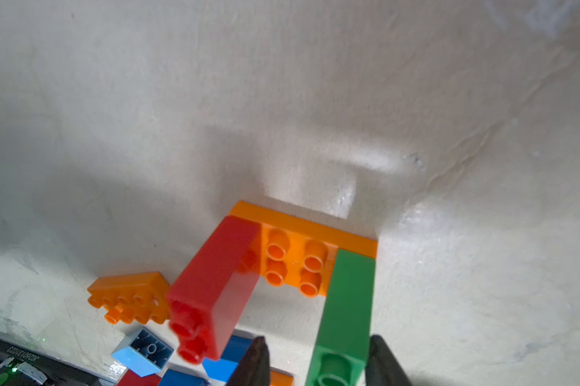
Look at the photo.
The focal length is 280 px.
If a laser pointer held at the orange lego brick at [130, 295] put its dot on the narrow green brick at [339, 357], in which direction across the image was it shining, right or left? right
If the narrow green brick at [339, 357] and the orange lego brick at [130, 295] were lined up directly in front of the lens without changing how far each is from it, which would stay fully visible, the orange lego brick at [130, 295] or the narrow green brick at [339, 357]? the narrow green brick
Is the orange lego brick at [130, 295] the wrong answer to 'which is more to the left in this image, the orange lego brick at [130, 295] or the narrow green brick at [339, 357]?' no
